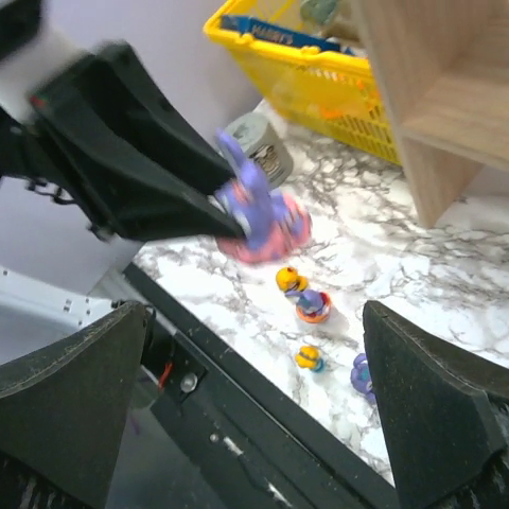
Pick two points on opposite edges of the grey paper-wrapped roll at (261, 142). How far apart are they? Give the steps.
Real size ≈ 13.9 cm
Opposite edges: (239, 117), (288, 174)
Size in pixels = √((288 - 239)² + (174 - 117)²) = 75 px
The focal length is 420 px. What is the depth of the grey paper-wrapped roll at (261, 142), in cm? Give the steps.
Depth = focal length × real size / size in pixels = 420 × 13.9 / 75 = 77.8 cm
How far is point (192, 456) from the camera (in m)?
0.607
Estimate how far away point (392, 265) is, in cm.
61.1
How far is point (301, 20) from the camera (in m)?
0.822
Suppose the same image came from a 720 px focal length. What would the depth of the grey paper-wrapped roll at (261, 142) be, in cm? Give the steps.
Depth = focal length × real size / size in pixels = 720 × 13.9 / 75 = 133.4 cm
